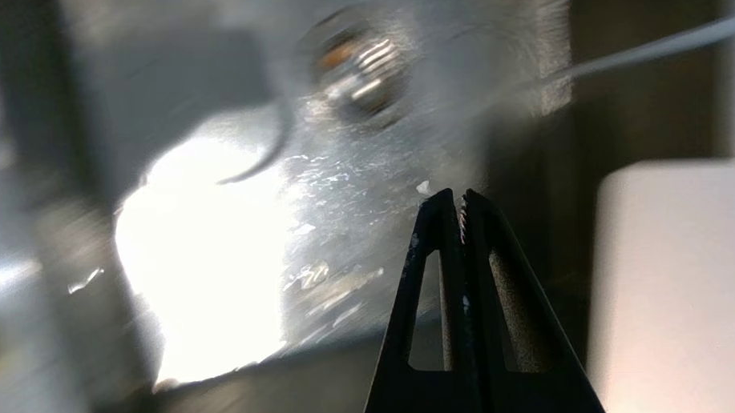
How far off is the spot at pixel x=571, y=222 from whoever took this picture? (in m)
Its depth is about 0.577 m.
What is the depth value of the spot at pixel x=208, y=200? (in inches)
I'd say 19.0 in.
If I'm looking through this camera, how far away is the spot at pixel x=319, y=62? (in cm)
Close to 51.1 cm.
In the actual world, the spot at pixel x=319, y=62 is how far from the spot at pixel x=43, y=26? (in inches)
I'd say 8.7 in.
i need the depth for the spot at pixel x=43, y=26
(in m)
That's 0.445 m.
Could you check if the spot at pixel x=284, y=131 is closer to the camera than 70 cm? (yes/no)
yes
